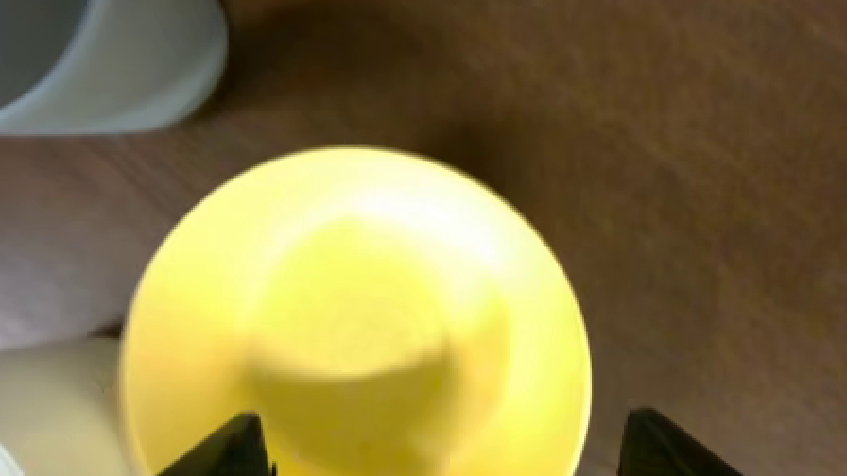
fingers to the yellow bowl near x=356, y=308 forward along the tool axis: 9.7 cm.
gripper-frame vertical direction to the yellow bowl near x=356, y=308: Down.
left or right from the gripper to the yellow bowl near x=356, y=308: Left.
